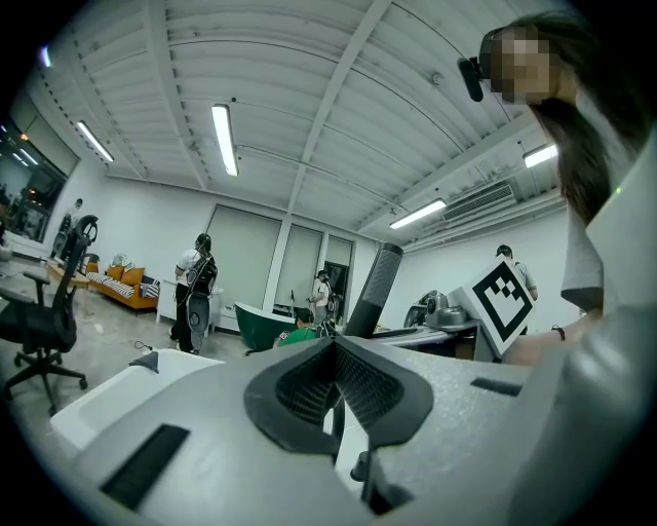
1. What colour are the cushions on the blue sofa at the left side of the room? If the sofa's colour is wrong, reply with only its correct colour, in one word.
Orange
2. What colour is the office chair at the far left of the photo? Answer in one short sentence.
The office chair is black.
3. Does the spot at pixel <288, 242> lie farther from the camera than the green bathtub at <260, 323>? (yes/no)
yes
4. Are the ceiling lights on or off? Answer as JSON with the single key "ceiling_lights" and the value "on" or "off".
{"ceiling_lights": "on"}
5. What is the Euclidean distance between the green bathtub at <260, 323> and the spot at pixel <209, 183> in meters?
3.07
